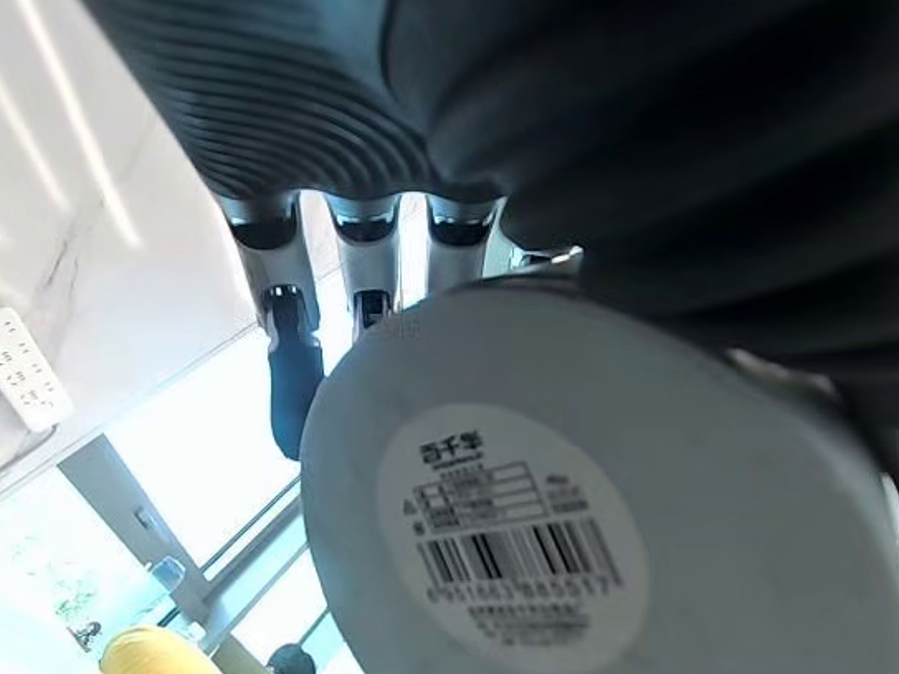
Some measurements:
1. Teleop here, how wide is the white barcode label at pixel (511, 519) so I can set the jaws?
2 inches
